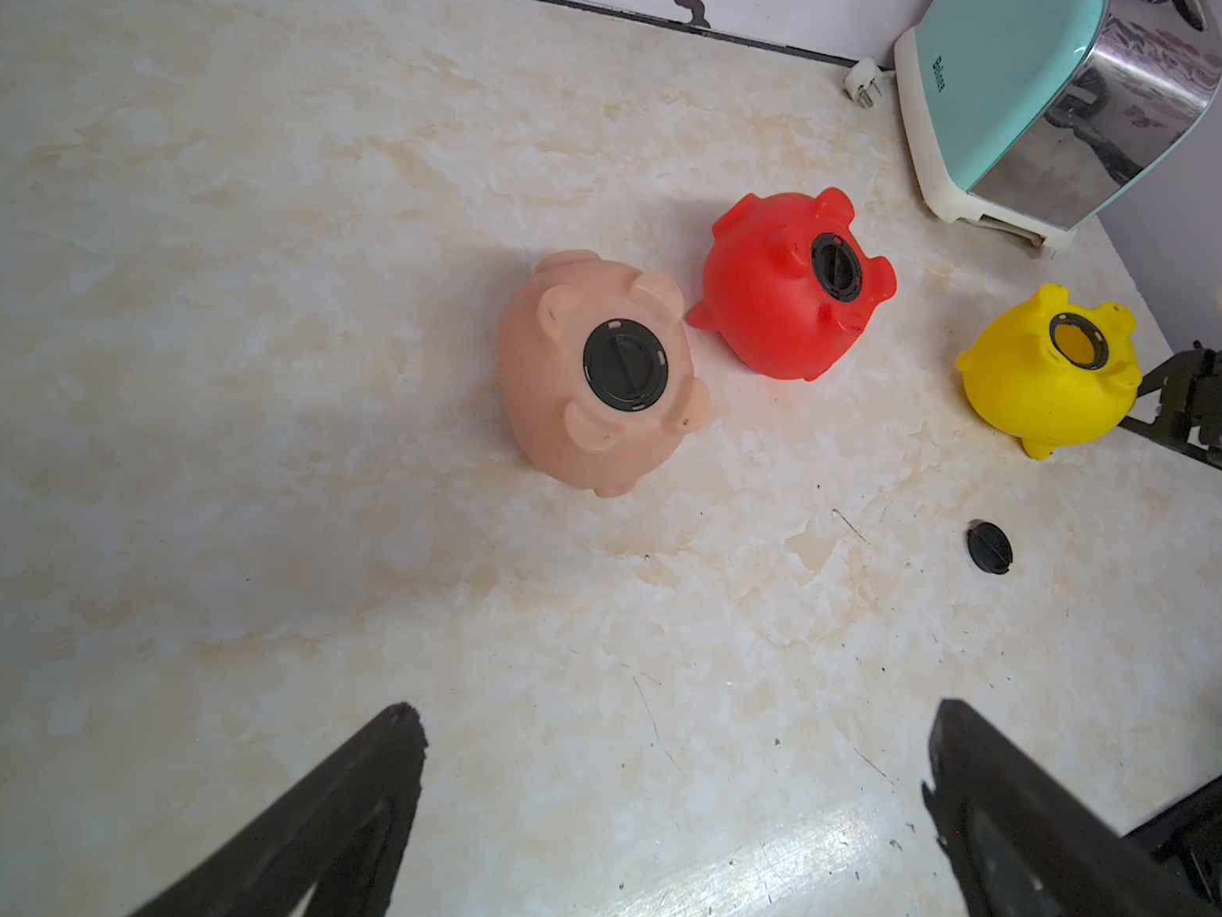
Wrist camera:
Input: Could you tell me whether the red piggy bank seen at (793, 286) would fit into a gap 4.7 cm wide?
Output: No
Input: How far into the scene is the yellow piggy bank seen at (1050, 371), counting from the camera (centimeters)? Digits only.
Output: 37
Input: ok so the toaster seen at (1055, 83) and the red piggy bank seen at (793, 286), which one is further away from the camera in this shot
Output: toaster
Input: From the toaster seen at (1055, 83), how far is the yellow piggy bank seen at (1050, 371) (centimeters)? Digits only.
Output: 24
